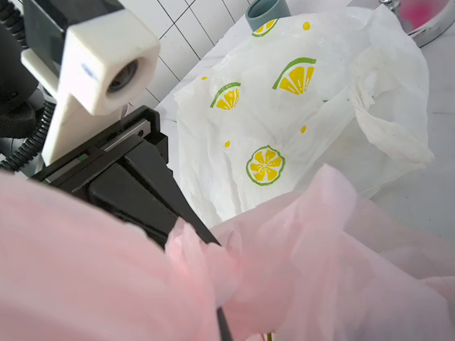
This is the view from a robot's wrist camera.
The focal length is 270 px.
the lemon-print bag at (316, 94) side relative to gripper (left/right): right
distance camera to the lemon-print bag at (316, 94) (mm): 406
